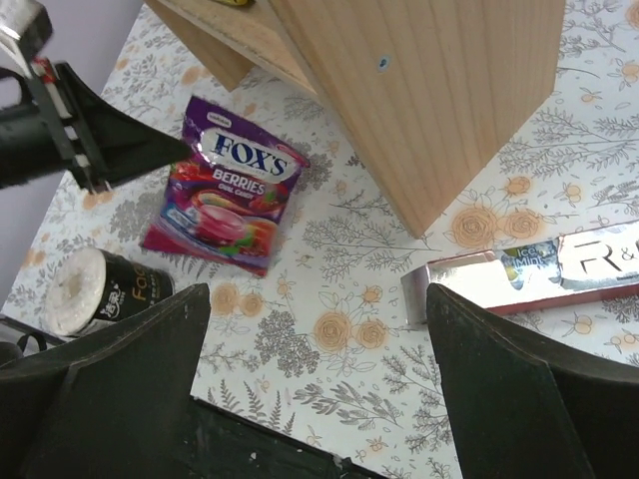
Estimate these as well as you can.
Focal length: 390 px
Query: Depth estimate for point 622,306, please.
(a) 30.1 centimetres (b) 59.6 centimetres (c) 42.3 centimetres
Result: a
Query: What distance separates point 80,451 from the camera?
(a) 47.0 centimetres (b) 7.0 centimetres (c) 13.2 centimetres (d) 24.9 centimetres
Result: b
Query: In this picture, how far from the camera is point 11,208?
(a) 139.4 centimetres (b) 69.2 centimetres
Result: b
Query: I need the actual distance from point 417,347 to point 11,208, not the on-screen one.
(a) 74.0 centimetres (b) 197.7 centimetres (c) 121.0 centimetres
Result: a
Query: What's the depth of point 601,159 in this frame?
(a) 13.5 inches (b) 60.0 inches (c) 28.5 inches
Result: a
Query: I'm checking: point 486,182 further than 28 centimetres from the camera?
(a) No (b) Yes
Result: b
